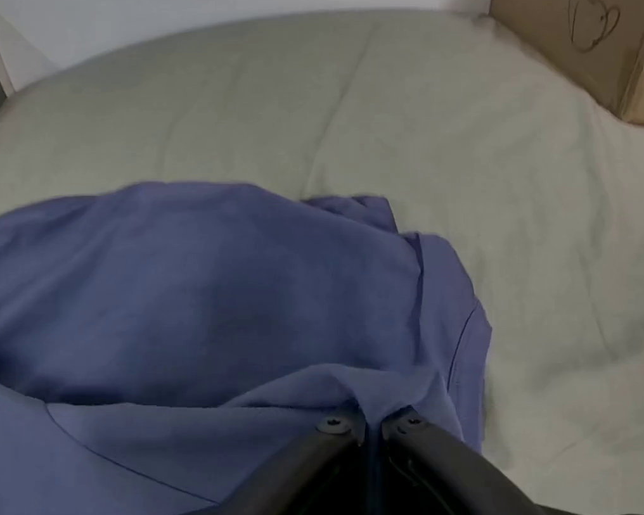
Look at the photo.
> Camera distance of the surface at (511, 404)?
Roughly 16.6 cm from the viewpoint.
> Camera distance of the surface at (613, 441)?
Roughly 13.8 cm from the viewpoint.
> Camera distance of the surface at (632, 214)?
Roughly 24.0 cm from the viewpoint.
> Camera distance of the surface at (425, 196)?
Roughly 27.4 cm from the viewpoint.
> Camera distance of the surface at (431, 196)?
Roughly 27.5 cm from the viewpoint.
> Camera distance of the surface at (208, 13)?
Roughly 77.8 cm from the viewpoint.
